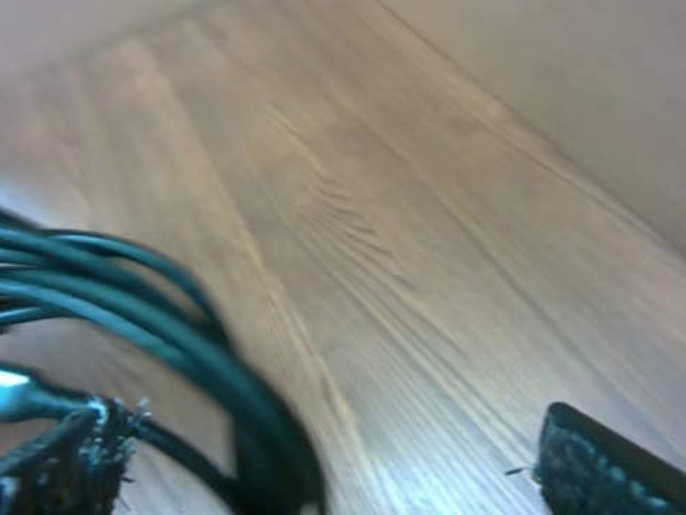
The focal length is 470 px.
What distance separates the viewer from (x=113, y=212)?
0.575 metres

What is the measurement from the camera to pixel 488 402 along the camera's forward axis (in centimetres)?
41.6

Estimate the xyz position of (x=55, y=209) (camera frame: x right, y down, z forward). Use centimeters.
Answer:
(-36.8, -6.1, 58.7)

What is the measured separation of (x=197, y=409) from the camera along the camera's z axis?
17.10 inches

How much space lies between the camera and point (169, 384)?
0.451 meters

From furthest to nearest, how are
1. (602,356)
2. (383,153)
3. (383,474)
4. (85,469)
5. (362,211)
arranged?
(383,153) → (362,211) → (602,356) → (383,474) → (85,469)

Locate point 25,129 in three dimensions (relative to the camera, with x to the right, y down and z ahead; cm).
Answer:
(-47.1, -19.0, 67.8)

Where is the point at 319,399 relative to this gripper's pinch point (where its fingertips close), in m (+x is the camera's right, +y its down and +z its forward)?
(-0.021, 0.097, 0.335)

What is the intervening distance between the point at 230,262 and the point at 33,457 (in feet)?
1.506

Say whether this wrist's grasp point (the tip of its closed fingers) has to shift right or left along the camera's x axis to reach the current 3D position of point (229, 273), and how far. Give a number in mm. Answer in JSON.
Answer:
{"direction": "left", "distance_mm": 125}

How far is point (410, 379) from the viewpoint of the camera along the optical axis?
432 millimetres

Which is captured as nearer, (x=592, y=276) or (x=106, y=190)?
(x=592, y=276)

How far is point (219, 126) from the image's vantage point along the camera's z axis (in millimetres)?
643

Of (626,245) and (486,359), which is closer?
(486,359)

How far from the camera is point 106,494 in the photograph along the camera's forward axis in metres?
0.083

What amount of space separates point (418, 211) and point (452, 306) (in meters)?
0.126

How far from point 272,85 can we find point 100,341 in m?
0.424

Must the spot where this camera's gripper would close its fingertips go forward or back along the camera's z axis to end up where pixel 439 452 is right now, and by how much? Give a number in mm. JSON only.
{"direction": "forward", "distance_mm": 302}

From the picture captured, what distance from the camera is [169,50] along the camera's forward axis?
752 millimetres

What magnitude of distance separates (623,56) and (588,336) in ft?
0.892

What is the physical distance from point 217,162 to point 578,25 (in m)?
0.441

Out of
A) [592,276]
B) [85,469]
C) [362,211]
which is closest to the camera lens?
[85,469]

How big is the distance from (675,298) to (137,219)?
0.596 meters

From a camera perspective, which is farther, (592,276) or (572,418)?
(592,276)

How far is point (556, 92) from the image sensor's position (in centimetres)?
53.3

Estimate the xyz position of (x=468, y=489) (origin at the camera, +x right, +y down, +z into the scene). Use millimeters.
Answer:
(103, 191, 380)

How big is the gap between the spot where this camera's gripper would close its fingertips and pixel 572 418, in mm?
44
